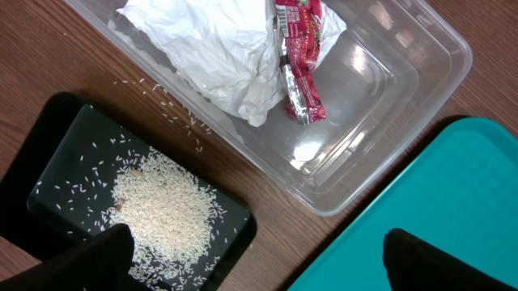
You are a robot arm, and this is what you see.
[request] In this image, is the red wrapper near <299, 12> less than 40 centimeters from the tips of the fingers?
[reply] yes
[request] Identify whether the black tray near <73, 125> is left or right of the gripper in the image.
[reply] left
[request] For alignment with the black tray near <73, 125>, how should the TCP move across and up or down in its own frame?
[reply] 22.9 centimeters left; 4.6 centimeters down
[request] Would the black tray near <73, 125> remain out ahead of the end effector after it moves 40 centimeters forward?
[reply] no
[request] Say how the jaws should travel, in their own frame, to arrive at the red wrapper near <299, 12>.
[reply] 4.1 centimeters right; 7.8 centimeters up; 22.7 centimeters forward
